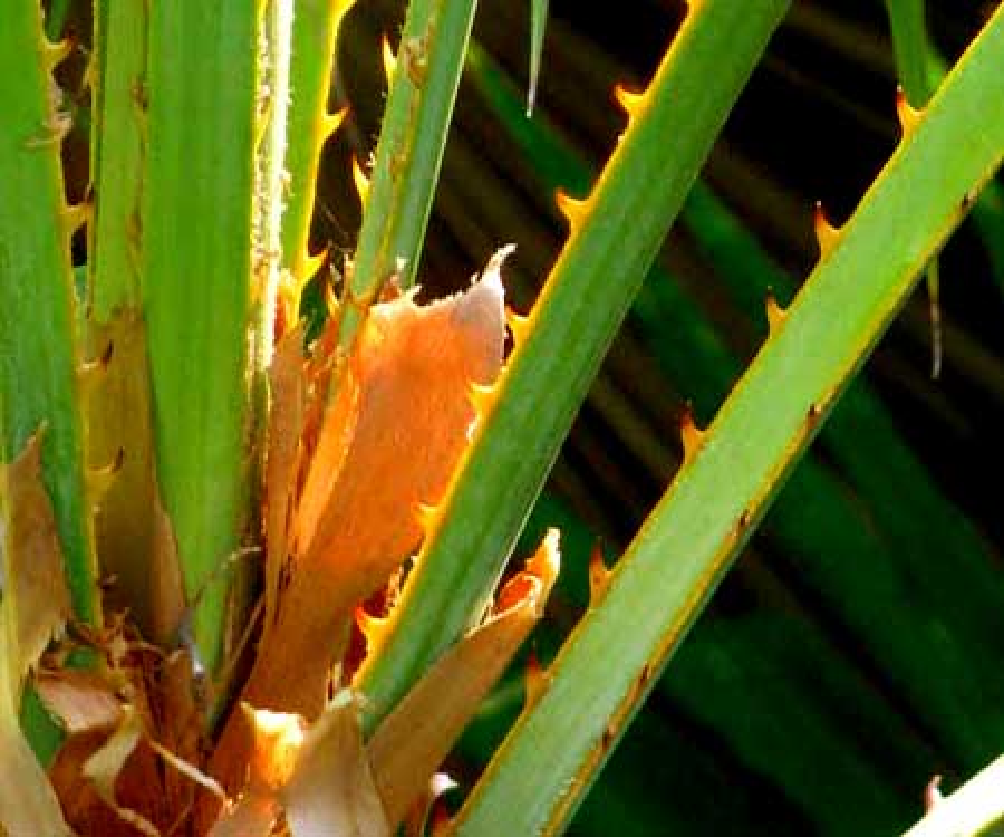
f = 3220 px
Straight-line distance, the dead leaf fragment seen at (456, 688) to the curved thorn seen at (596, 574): 44 mm.
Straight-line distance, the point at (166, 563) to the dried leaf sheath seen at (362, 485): 52 mm.
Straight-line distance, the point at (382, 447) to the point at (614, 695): 83 mm.
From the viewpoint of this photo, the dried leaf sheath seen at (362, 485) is 788 mm away.
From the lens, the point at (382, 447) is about 789 mm away.
